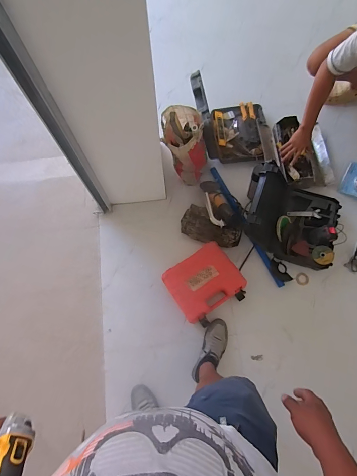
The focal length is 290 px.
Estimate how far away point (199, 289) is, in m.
1.207
